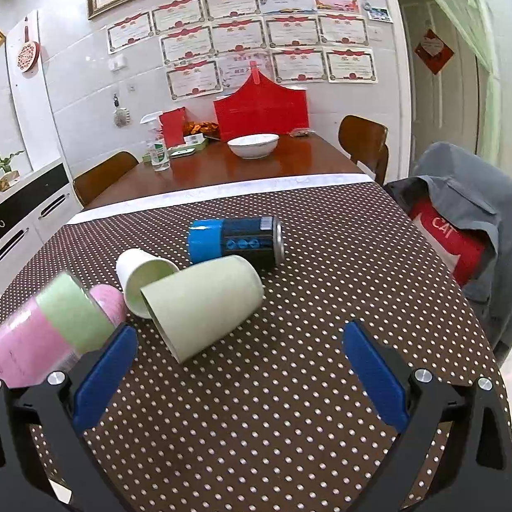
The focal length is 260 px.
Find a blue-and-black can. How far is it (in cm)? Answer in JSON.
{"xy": [256, 239], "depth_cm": 29.4}
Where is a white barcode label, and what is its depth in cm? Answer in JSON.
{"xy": [267, 220], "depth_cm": 30.1}
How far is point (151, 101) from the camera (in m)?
1.150
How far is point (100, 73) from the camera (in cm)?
102.9
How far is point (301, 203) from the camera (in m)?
0.464
